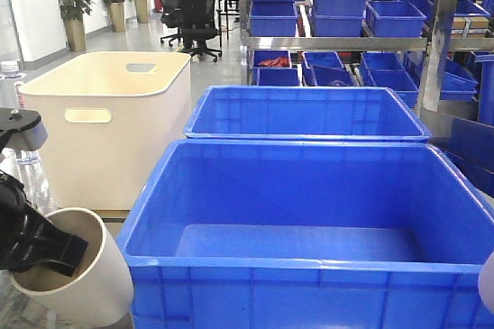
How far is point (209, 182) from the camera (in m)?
0.749
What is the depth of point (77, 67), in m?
0.995
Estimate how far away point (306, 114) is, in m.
1.047
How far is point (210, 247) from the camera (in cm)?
73.1
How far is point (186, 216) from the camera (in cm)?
76.5
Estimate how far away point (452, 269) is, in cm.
43.5
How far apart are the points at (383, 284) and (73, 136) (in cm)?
58.4
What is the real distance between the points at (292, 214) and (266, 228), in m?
0.052
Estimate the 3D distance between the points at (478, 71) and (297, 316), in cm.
78.3
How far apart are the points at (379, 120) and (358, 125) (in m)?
0.051
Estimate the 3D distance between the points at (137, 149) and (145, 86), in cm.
36.5
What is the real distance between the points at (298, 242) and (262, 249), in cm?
6.3
